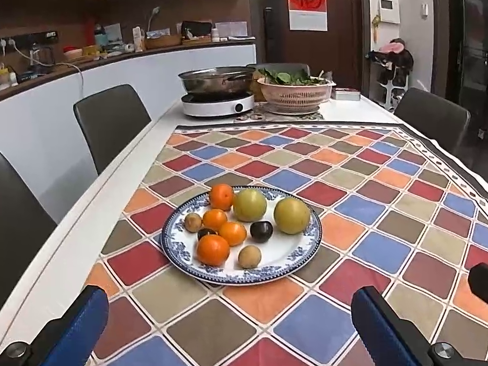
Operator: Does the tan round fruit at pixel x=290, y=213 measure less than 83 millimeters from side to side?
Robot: yes
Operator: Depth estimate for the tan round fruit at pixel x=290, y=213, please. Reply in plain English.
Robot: From the lens, the tan round fruit at pixel x=290, y=213 is about 378 millimeters away.
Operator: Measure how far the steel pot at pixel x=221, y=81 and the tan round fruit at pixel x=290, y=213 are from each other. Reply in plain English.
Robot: The estimated distance from the tan round fruit at pixel x=290, y=213 to the steel pot at pixel x=221, y=81 is 618 millimeters.
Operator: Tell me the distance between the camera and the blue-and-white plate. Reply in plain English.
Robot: The depth of the blue-and-white plate is 357 millimeters.
